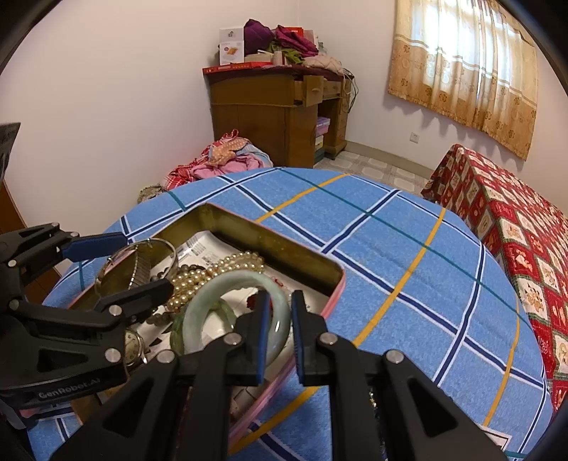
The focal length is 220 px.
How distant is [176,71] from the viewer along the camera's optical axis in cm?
79.0

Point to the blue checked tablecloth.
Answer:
(391, 248)

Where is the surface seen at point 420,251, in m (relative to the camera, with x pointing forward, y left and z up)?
(0.196, -0.154, -0.011)

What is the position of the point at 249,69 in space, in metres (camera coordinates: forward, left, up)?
(0.846, 0.141, 0.879)

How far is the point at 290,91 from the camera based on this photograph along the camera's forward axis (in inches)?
33.49

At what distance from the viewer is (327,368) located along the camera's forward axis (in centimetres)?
6.6

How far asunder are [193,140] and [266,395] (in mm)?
1355

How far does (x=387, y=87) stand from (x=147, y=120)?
1.853m

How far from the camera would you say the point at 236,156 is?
1074 millimetres

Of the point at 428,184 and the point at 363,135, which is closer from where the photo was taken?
the point at 428,184

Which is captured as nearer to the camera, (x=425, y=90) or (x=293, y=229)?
(x=293, y=229)

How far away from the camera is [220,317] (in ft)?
0.514

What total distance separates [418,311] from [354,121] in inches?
82.79

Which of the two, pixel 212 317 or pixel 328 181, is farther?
pixel 328 181

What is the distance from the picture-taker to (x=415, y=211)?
0.804 feet

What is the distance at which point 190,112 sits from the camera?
1.019 meters

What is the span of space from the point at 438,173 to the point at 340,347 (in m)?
1.369

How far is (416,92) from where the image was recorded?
47.24 inches

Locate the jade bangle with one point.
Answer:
(241, 284)
